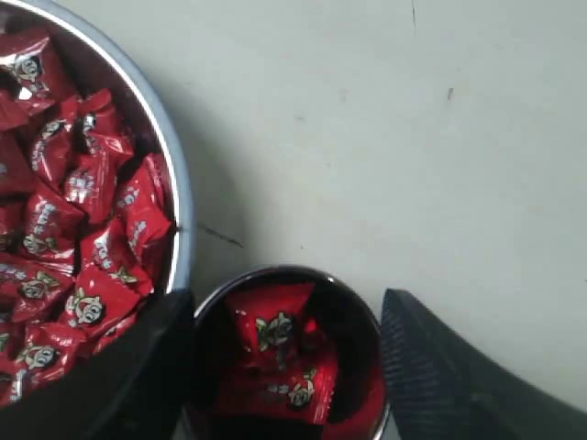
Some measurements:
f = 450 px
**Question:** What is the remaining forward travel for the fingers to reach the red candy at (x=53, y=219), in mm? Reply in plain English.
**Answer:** The forward offset of the red candy at (x=53, y=219) from the gripper's fingertips along the gripper's axis is 82mm.

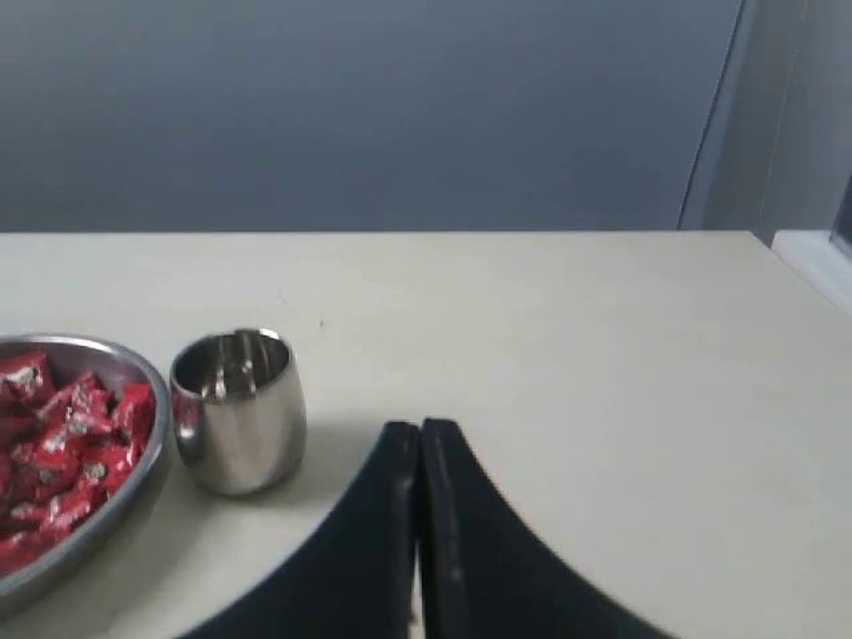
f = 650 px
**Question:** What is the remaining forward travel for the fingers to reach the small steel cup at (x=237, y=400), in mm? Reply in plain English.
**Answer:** The forward offset of the small steel cup at (x=237, y=400) from the gripper's fingertips along the gripper's axis is 202mm.

